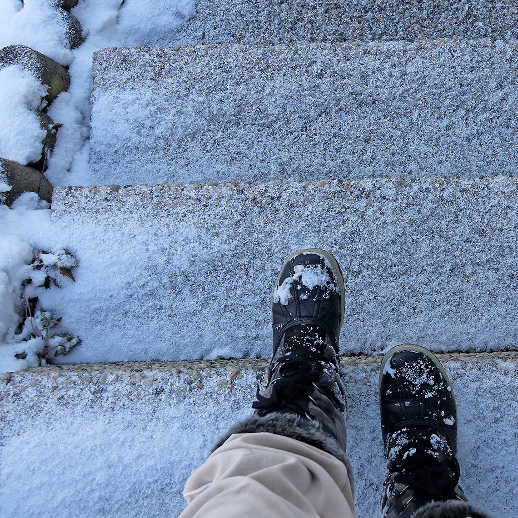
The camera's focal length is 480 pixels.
Input: Planning a pinch grasp: is the black winter boot at [305, 356] narrower than the 4 cm finger gap?
Output: no
